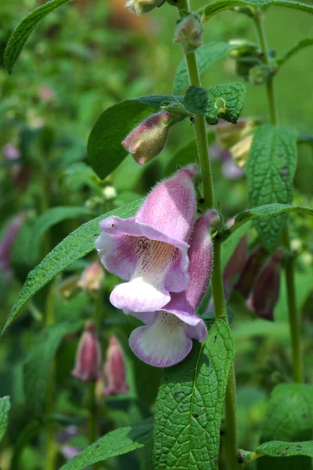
Estimate the distance from the camera to the flower cluster.
Options: 16.4 centimetres | 27.5 centimetres
Answer: 27.5 centimetres
The open tubular flower at (179,310) and the green stem at (285,234): which of them is farther from the lens?
Options: the open tubular flower | the green stem
Answer: the green stem
Check whether the width of the flower cluster is under 5 centimetres.
Options: No | Yes
Answer: Yes
Any idea how wide the open tubular flower at (179,310) is?
Options: 6.2 centimetres | 1.9 centimetres | 11.3 centimetres | 3.4 centimetres
Answer: 1.9 centimetres
Can u tell how long the green stem at (285,234) is
Options: 6.8 centimetres | 13.3 centimetres | 26.1 centimetres | 3.4 centimetres
Answer: 13.3 centimetres
